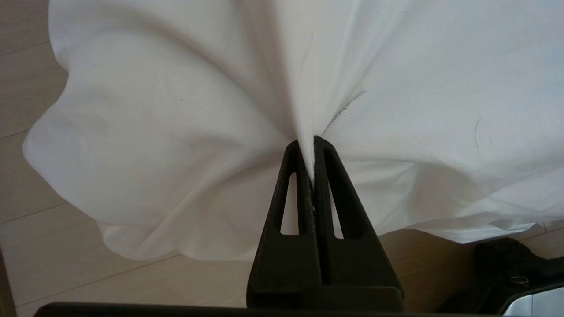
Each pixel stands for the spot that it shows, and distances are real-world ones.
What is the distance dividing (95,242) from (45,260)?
0.127m

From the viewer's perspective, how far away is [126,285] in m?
0.654

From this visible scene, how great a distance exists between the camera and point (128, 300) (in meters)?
0.652

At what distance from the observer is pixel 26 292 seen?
0.663 m

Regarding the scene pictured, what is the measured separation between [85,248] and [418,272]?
2.457ft

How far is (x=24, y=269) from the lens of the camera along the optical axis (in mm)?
664

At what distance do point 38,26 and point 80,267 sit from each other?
0.567 meters

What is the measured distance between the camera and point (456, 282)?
2.019ft

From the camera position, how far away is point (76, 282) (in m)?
0.659

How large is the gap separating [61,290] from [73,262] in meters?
0.072

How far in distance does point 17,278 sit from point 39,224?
0.137 meters

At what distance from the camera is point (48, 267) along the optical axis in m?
0.661

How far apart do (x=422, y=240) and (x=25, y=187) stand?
0.901 meters

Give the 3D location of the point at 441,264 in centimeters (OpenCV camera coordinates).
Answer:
(34.0, 22.2, 61.0)

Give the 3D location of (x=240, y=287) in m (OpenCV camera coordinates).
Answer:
(-0.095, 0.285, 0.647)

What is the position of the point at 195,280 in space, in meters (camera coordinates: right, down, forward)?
(-0.197, 0.270, 0.647)

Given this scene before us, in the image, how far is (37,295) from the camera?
66.1cm

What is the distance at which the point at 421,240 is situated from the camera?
1.987 feet
